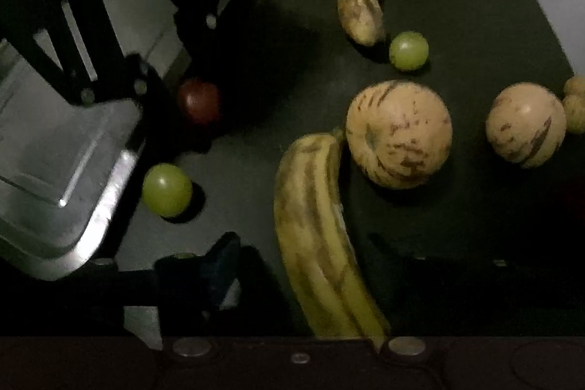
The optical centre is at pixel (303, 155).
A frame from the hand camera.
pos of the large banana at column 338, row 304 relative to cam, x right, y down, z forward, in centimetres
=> (1.4, 5.7, 13.0)
